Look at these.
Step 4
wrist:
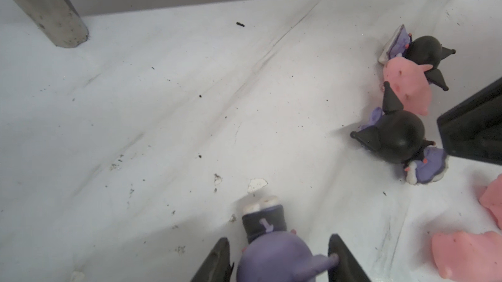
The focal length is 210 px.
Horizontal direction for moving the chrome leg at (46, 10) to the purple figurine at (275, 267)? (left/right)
right
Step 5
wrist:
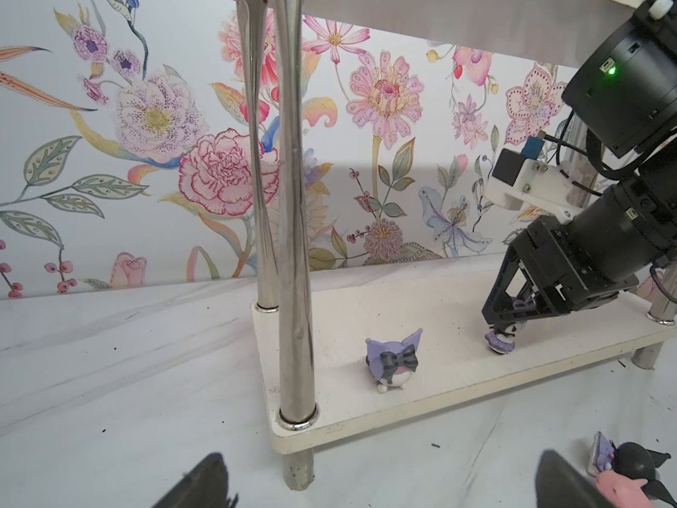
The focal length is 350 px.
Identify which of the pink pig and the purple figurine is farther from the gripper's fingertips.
pink pig
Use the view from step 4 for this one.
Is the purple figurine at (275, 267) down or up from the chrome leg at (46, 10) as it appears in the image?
down
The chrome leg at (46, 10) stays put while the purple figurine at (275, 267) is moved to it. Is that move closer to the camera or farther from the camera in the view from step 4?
farther
